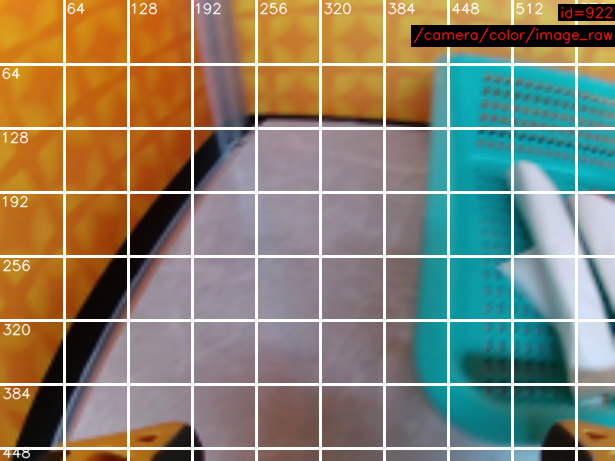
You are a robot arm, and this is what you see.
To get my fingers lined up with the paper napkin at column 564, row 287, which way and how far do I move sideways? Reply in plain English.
Best guess: 138 mm to the right.
